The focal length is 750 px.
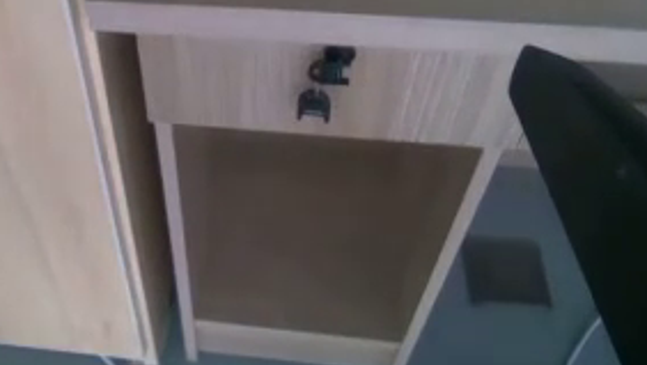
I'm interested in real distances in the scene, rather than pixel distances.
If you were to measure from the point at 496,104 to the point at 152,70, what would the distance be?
0.785 feet

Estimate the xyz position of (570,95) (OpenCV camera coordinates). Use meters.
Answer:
(0.037, -0.014, 0.125)

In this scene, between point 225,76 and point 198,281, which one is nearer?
point 225,76

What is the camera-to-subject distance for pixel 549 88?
0.130m

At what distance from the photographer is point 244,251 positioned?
975 millimetres

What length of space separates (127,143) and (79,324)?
0.321 metres

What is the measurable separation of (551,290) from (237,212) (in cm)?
44.2

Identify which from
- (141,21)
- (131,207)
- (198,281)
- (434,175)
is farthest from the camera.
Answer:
(198,281)

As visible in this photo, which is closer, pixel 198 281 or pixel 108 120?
pixel 108 120

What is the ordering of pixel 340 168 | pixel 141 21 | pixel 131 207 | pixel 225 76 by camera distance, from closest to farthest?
pixel 141 21 → pixel 225 76 → pixel 131 207 → pixel 340 168

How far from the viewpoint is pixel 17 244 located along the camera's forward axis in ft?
2.292

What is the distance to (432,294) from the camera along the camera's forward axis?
0.819 m

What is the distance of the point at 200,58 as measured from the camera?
1.665ft

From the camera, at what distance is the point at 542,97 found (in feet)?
0.436

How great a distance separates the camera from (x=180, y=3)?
46.1 centimetres

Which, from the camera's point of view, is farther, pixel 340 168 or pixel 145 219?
pixel 340 168

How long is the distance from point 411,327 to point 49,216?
16.57 inches

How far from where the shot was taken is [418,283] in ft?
2.781

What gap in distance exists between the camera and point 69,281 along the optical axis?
2.487ft

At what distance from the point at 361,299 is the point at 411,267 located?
99 millimetres

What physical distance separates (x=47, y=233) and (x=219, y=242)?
320mm

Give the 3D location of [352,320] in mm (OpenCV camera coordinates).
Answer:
(30, 162, 949)

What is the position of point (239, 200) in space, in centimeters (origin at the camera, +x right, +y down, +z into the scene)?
(-11.0, 2.4, 100.6)
